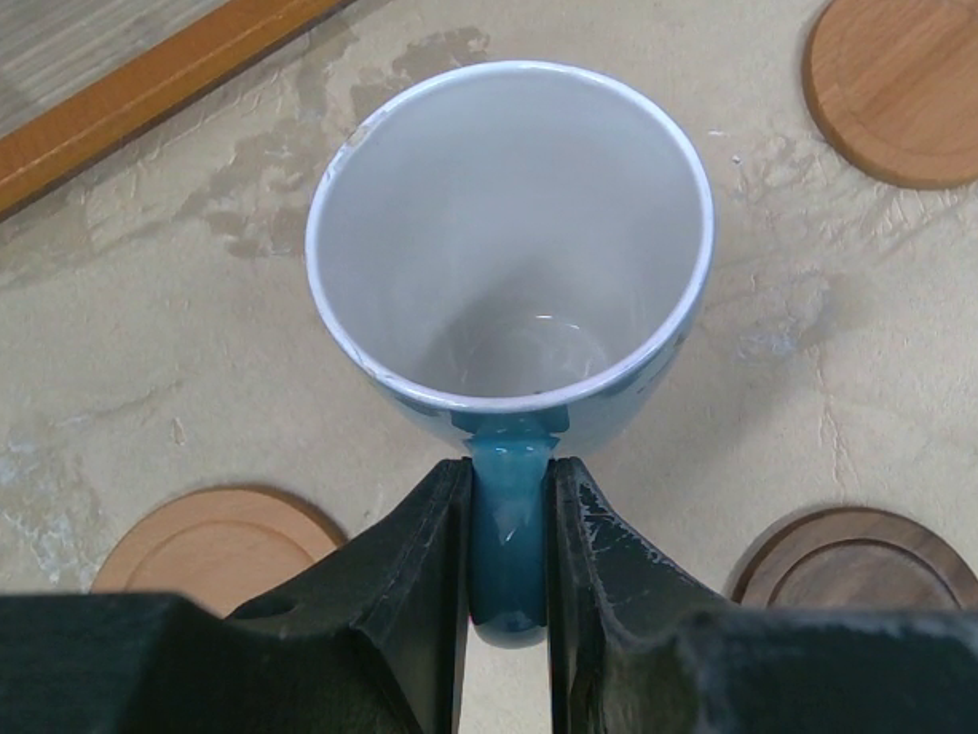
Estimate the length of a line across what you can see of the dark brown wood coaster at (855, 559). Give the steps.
True size ≈ 7.0 cm
Opposite edges: (754, 556), (961, 559)
Apparent size = √((961 − 754)² + (559 − 556)²) = 207 px
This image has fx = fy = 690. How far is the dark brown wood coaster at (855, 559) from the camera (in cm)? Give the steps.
Distance from the camera = focal length × true size ÷ apparent size = 690 × 7.0 ÷ 207 = 23.3 cm
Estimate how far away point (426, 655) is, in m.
0.079
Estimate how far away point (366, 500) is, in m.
0.231
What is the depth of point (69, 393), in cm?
23.6
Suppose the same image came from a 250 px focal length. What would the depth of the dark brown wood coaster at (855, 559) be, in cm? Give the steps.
Distance from the camera = focal length × true size ÷ apparent size = 250 × 7.0 ÷ 207 = 8.5 cm
